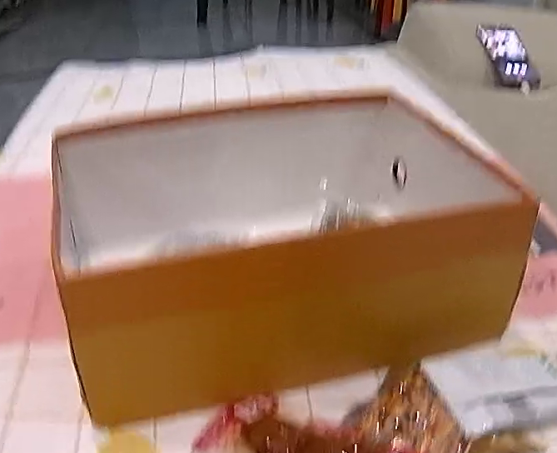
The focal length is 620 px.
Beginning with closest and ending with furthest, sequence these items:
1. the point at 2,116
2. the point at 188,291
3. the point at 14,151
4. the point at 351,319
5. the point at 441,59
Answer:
1. the point at 188,291
2. the point at 351,319
3. the point at 14,151
4. the point at 441,59
5. the point at 2,116

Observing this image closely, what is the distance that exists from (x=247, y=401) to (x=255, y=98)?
0.566 metres

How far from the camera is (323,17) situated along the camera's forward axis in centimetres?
333.1

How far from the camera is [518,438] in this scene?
331mm

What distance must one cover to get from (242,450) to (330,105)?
11.91 inches

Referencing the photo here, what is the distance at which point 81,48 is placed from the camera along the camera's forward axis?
284.7cm

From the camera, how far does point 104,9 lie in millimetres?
3693

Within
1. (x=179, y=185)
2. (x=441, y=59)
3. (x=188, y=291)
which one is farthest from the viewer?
(x=441, y=59)

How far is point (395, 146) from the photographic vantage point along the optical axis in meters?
0.539

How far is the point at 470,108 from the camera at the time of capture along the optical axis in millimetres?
867

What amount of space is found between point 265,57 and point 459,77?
1.077ft

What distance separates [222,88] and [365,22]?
8.092ft

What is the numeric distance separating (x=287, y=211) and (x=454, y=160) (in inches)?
6.38

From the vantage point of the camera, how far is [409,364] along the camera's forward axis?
0.393m

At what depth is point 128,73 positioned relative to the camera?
0.975 metres

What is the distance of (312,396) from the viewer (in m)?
0.374

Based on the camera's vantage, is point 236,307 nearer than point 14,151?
Yes

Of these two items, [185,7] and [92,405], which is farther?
[185,7]

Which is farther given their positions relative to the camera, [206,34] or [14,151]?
[206,34]

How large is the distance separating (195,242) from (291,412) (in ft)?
0.671

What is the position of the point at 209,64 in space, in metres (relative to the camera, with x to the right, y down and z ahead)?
(-0.112, -0.271, 1.006)

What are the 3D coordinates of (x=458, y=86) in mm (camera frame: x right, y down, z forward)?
(299, -241, 997)

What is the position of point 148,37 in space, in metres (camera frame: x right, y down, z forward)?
(-0.637, -0.964, 2.980)
